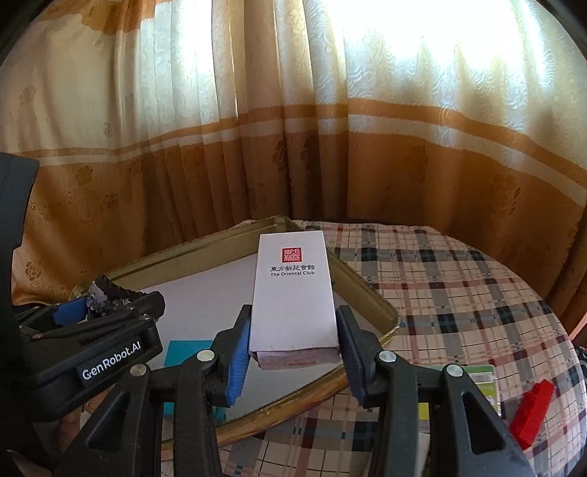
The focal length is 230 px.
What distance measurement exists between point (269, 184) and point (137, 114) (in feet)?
2.878

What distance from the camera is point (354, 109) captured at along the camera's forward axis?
1.208 feet

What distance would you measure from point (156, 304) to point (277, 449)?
13.8 centimetres

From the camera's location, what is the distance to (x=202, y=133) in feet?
2.270

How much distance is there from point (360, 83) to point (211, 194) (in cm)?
64.6

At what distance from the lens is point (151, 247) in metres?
1.050

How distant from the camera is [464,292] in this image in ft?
0.689

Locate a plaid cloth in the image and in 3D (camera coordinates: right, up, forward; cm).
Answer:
(463, 293), at (19.4, -6.0, 21.0)

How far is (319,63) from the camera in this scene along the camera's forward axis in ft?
1.205

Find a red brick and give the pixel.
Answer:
(531, 411)

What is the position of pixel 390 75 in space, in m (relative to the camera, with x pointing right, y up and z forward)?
(0.185, 0.317, 0.340)

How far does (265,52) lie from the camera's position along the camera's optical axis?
389 mm

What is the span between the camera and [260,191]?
0.577m

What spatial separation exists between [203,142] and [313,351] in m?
0.735

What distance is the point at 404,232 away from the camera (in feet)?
1.035

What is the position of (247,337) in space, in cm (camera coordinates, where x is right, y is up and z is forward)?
(-2.0, -4.3, 9.5)

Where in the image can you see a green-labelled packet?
(482,381)

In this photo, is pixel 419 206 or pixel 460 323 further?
pixel 419 206

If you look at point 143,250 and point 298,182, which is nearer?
point 298,182

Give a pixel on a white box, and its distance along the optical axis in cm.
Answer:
(296,293), 11.3 cm
